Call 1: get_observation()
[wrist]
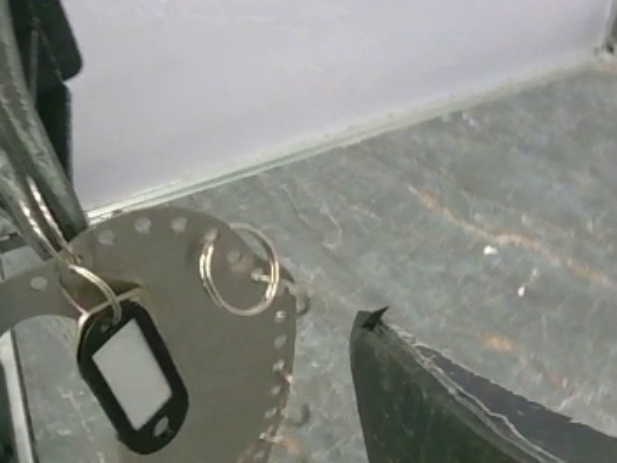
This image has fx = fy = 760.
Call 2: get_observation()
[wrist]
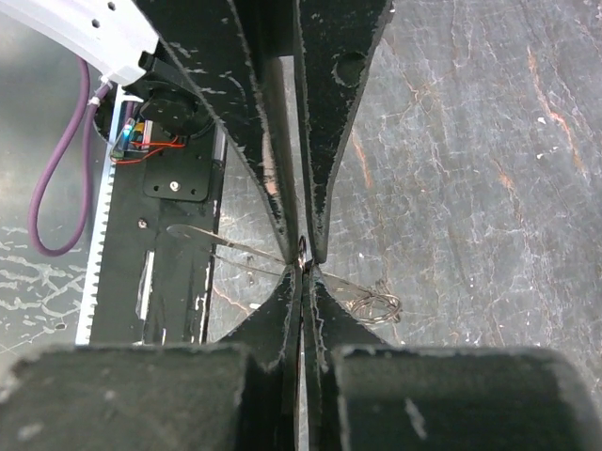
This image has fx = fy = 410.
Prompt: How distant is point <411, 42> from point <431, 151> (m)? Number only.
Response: 0.143

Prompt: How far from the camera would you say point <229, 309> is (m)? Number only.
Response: 0.436

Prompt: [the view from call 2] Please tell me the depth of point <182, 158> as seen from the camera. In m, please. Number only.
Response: 0.448

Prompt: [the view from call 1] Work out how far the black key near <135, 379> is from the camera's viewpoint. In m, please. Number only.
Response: 0.179

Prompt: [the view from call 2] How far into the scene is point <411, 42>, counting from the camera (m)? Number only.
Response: 0.504

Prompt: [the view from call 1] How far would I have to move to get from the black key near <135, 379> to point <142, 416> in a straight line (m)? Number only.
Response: 0.011

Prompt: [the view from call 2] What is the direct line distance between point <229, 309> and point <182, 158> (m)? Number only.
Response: 0.173

